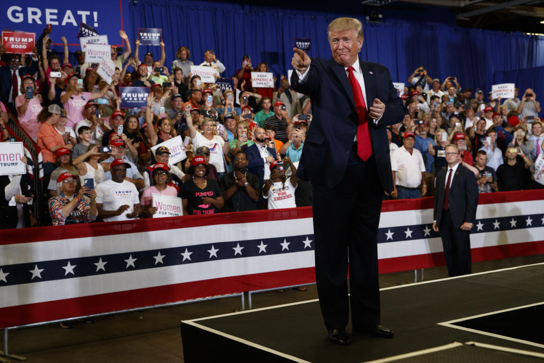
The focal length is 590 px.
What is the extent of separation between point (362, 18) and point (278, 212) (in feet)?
42.8

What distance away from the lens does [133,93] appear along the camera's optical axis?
874 centimetres

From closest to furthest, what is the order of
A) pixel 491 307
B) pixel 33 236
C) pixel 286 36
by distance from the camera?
pixel 491 307, pixel 33 236, pixel 286 36

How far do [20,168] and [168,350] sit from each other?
2.38 m

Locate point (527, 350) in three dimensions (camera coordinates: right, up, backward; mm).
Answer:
(1207, -797, -2799)

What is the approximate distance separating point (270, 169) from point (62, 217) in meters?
2.71

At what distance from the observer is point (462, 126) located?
1246 centimetres

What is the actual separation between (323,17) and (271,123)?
815cm

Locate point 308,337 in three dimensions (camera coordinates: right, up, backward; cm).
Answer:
(20, -85, -324)

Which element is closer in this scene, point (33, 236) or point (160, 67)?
point (33, 236)

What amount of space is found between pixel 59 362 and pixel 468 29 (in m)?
18.0

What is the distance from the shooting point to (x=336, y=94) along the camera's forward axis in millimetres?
3074

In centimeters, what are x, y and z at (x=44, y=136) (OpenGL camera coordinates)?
(-304, 60, -791)

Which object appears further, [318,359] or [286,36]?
[286,36]

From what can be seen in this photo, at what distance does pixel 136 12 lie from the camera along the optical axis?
13.9 m

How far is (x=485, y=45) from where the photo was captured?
19.9 m

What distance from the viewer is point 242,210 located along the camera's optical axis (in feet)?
25.1

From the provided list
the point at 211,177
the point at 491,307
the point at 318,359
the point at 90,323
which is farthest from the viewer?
the point at 211,177

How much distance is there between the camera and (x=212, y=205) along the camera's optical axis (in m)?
7.12

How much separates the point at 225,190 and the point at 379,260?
7.00ft

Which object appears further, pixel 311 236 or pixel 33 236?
pixel 311 236

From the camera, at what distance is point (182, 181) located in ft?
26.2

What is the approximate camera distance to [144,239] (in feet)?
19.2
